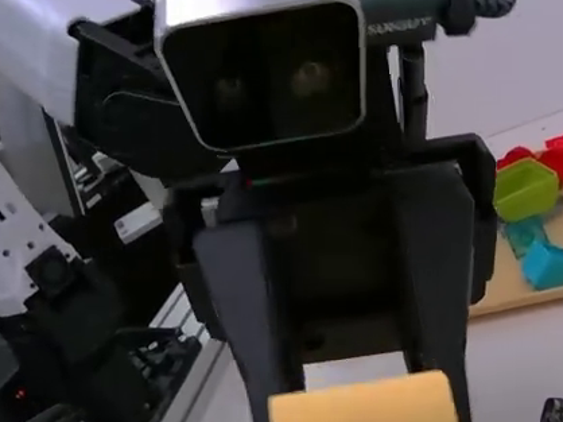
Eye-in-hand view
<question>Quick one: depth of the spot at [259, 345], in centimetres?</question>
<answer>It's 12.6 cm away.</answer>
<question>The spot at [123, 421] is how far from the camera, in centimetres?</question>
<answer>Its depth is about 45.5 cm.</answer>
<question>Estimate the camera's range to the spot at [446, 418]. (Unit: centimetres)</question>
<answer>The depth is 9.1 cm.</answer>
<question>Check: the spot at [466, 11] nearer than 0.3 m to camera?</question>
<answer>yes</answer>
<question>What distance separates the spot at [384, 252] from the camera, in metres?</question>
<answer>The depth is 0.162 m.</answer>
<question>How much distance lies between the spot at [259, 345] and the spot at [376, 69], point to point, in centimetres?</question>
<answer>Close to 7.7 cm.</answer>
